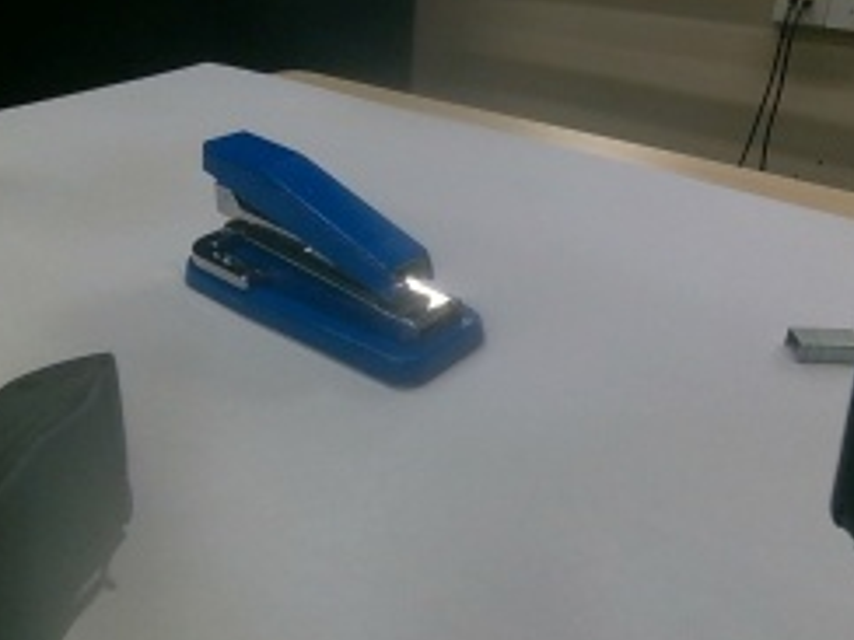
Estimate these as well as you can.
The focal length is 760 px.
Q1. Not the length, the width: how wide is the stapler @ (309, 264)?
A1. Roughly 5.7 cm.

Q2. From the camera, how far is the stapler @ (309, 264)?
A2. Roughly 29.8 cm.

